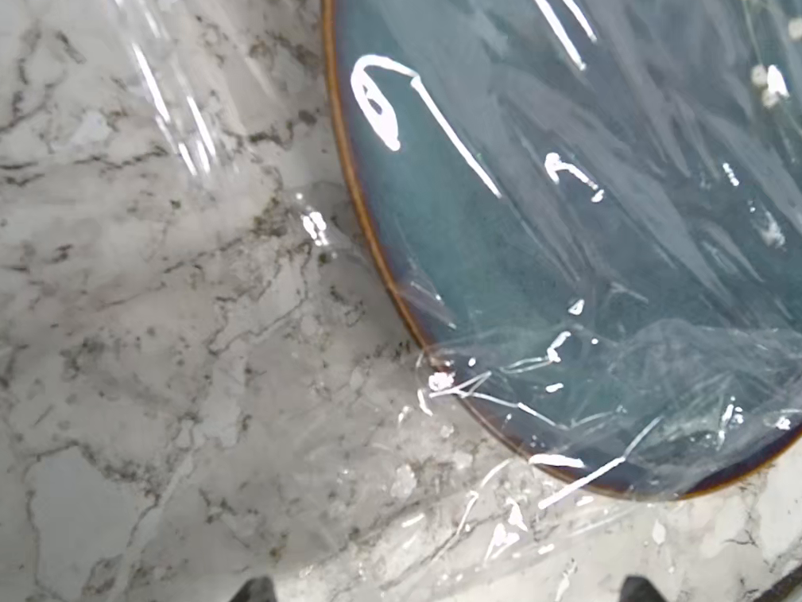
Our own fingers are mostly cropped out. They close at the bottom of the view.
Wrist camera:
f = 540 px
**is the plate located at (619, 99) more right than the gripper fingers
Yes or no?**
Yes

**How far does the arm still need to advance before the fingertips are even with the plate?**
99 mm

